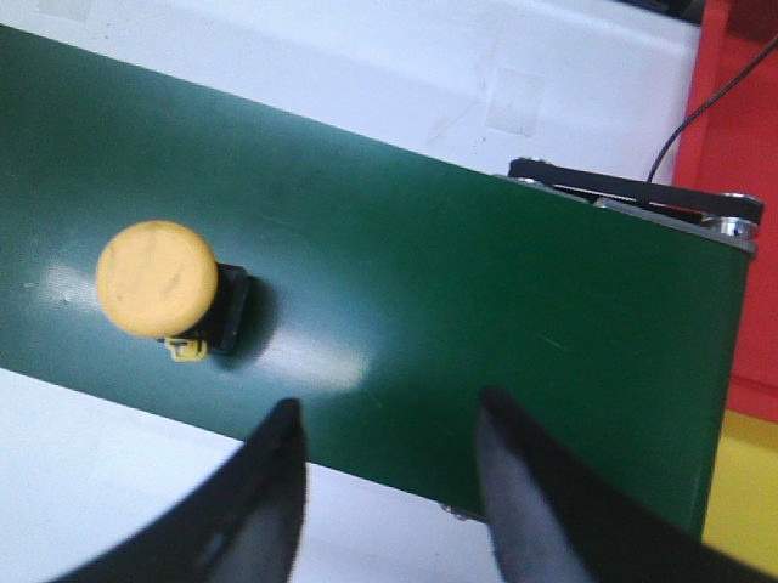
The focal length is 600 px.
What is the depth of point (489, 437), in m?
0.103
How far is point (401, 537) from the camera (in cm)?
31.5
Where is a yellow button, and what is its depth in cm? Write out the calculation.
Position in the image: (158, 276)
Edge pixels: (96, 279), (216, 279)
Size in the image = 216 - 96 = 120 px
Physical size ≈ 3.3 cm
Depth = focal length × physical size / size in the image = 600 × 3.3 / 120 = 16.5 cm
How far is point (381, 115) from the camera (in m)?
0.357
